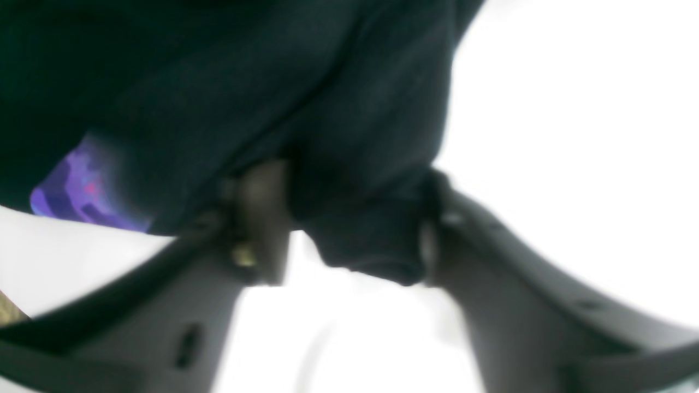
### distance from camera to the spot at pixel (4, 234)? Use centimeters. No need to be exact. Answer in JSON.
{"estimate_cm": 22}

